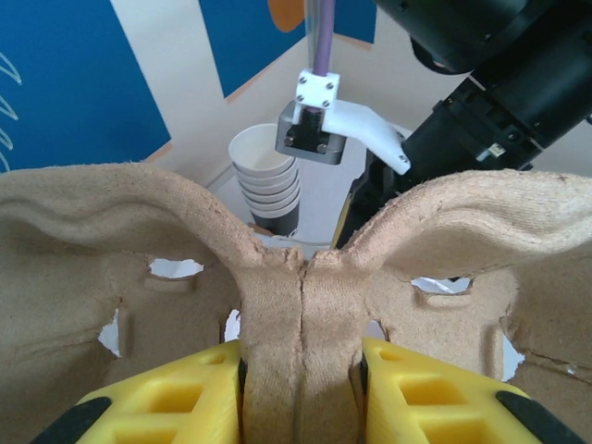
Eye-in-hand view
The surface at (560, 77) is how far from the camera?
16.2 centimeters

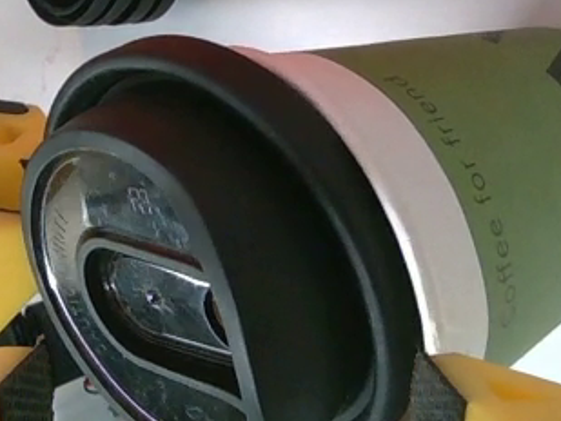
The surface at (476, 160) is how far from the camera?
12.2 centimeters

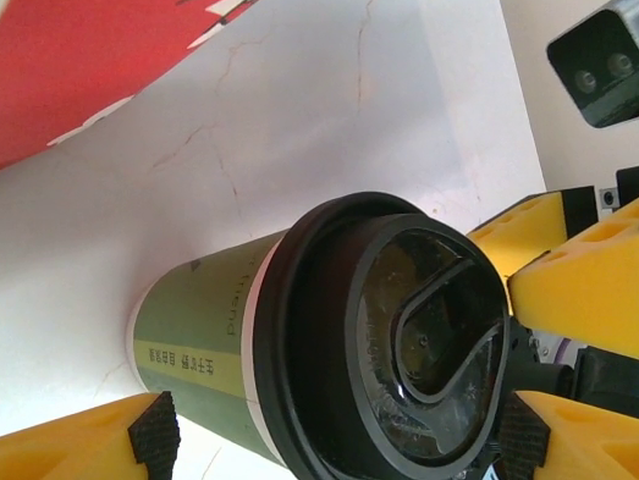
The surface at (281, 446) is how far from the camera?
11.0 centimeters

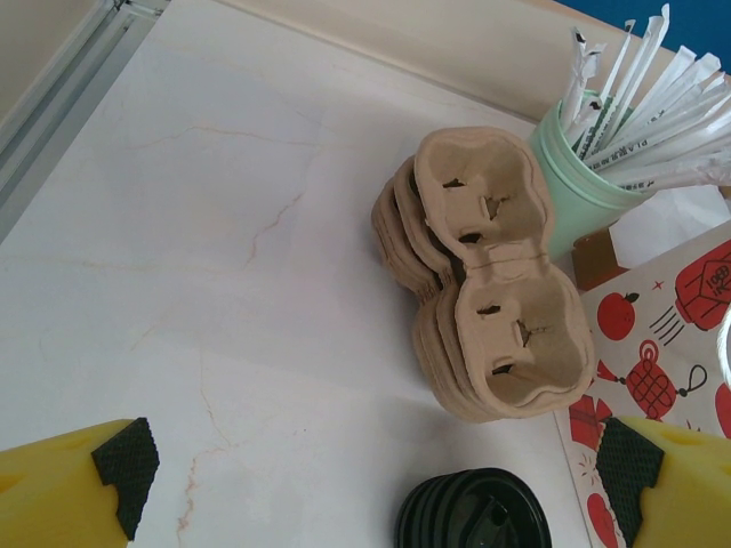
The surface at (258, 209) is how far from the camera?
41.7 centimeters

